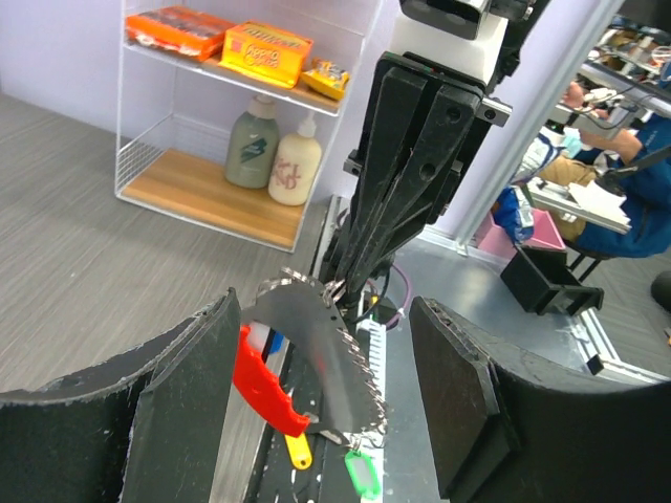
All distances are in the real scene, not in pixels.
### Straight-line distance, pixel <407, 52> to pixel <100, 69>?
roughly 30.1 in

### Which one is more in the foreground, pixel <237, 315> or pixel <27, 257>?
Pixel <237, 315> is closest.

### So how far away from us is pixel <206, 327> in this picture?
Depth: 4.3 in.

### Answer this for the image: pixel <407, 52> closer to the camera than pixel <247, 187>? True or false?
true

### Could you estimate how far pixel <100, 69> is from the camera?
I'd say 30.0 in.

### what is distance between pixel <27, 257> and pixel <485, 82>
I get 22.4 in.

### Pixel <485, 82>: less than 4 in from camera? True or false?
false

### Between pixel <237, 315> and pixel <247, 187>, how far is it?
Estimated: 26.0 in.

